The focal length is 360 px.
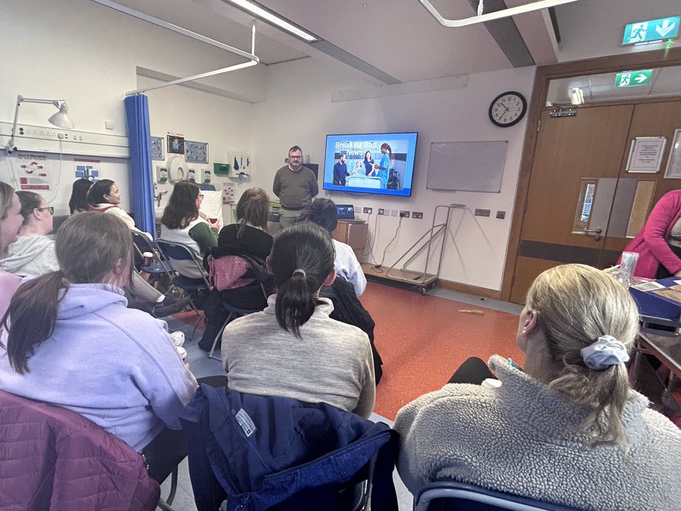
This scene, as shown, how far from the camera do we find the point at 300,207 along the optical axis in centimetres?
471

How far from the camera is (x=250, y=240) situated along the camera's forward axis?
2226mm

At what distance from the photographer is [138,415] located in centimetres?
96

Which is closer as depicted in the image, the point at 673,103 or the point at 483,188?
the point at 673,103

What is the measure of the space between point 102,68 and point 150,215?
1.72 meters

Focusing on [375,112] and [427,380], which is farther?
[375,112]

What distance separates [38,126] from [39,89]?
371 millimetres

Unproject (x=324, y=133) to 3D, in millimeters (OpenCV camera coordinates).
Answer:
(-275, -1834, 5489)

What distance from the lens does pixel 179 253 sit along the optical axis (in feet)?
8.55

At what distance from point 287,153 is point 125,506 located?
562cm

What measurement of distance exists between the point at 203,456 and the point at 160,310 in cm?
199

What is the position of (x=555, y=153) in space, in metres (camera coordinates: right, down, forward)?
(2.21, -1.06, 4.04)

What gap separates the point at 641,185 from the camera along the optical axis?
374 centimetres

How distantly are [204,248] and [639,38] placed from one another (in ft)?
13.8

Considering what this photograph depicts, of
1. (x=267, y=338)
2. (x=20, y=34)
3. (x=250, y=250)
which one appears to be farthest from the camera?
(x=20, y=34)

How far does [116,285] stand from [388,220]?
4.38 meters

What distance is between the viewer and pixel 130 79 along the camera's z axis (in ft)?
13.6

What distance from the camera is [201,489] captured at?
85 cm

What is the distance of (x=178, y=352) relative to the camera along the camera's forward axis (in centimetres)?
103

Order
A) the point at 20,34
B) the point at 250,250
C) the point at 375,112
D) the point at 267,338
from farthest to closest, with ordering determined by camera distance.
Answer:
the point at 375,112, the point at 20,34, the point at 250,250, the point at 267,338

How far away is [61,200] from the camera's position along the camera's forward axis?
12.4 feet

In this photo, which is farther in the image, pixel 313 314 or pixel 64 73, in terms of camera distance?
pixel 64 73

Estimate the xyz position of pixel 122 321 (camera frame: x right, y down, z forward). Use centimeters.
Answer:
(-55, 17, 87)
